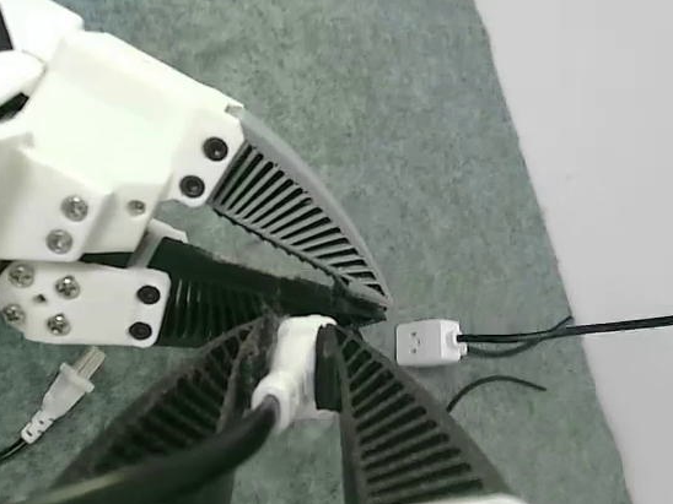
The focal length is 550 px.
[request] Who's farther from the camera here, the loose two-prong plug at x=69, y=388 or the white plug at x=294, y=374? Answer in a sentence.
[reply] Comparing how far the loose two-prong plug at x=69, y=388 and the white plug at x=294, y=374 are from the camera, the farther is the loose two-prong plug.
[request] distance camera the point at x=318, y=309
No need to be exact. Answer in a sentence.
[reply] The z-distance from the camera to the point at x=318, y=309 is 6 in.
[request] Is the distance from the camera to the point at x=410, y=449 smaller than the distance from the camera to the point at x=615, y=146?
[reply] yes
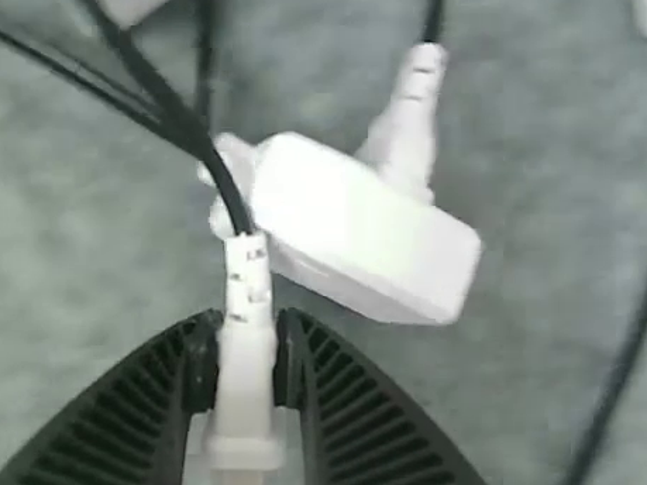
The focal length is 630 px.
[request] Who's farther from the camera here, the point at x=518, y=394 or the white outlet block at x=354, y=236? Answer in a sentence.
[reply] Comparing how far the point at x=518, y=394 and the white outlet block at x=354, y=236 are from the camera, the farther is the point at x=518, y=394.
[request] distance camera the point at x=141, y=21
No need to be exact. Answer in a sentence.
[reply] The z-distance from the camera to the point at x=141, y=21 is 5 in.
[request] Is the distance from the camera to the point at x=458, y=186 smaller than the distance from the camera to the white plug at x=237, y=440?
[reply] no
